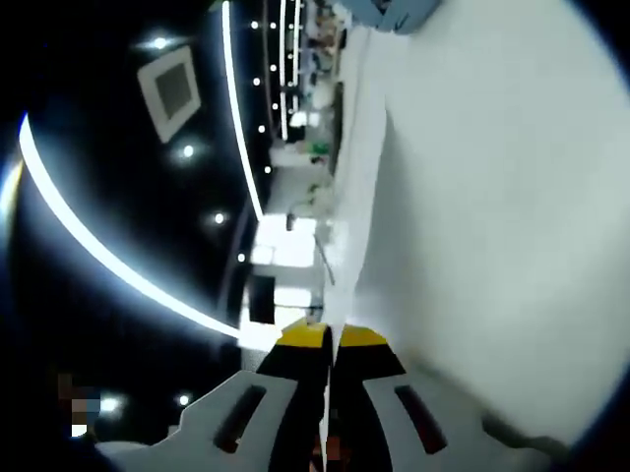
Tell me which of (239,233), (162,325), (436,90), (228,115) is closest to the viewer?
(436,90)

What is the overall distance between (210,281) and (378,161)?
4.07 metres

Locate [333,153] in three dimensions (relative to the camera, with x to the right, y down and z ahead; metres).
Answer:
(0.016, -0.223, 0.593)

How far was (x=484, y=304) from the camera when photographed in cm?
4.5

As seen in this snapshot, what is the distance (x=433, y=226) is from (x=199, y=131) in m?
3.58

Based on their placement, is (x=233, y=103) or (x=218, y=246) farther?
(x=218, y=246)

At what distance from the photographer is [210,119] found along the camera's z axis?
9.053 feet

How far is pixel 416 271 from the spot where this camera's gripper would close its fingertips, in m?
0.06

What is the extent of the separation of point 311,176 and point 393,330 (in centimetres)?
592.5

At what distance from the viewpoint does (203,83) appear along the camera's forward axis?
2219 mm

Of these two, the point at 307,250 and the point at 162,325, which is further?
the point at 307,250

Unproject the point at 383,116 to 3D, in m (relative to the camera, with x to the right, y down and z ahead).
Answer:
(0.047, -0.094, 0.152)

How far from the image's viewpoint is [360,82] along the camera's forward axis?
24.9cm

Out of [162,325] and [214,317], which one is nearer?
[162,325]

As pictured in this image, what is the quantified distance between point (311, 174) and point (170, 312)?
490.9cm

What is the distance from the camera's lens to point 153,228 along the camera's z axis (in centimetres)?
194.2

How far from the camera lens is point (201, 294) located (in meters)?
3.09

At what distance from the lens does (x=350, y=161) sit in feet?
1.10

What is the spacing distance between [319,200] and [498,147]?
0.57 meters

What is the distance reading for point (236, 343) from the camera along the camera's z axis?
3706 mm

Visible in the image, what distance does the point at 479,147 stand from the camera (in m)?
0.05

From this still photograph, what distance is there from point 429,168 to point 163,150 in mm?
2972

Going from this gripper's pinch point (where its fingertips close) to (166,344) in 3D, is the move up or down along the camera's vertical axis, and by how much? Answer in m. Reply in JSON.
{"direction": "down", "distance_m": 1.616}

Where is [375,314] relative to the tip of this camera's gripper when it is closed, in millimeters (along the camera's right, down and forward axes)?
(27, 12, 26)

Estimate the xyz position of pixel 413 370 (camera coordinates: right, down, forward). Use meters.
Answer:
(0.042, 0.068, 0.078)

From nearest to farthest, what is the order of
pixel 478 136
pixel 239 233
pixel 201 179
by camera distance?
pixel 478 136 < pixel 201 179 < pixel 239 233

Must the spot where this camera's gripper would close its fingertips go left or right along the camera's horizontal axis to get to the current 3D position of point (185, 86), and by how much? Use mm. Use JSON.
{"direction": "left", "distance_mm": 1776}
